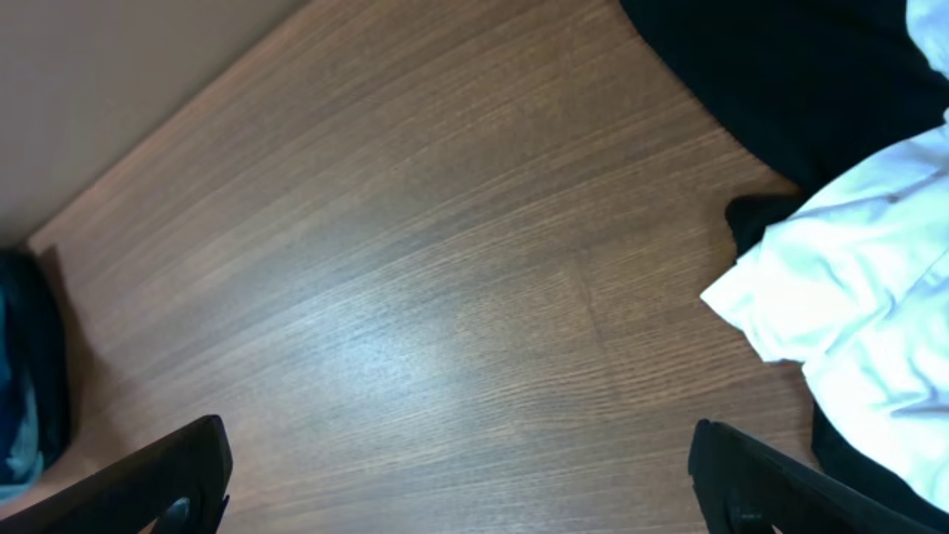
which way in the cam pic up or down so the jaws face the black garment at (808, 73)
up
Please say if the white garment at (832, 295) is on the left or right of the tool.
right
The black garment at (808, 73), relative to the gripper: left side or right side?
right
would 10 cm of forward travel leave the gripper short of the black garment at (808, 73)
yes
I need the approach-axis distance from the fingertips to the white garment at (832, 295).
14 cm
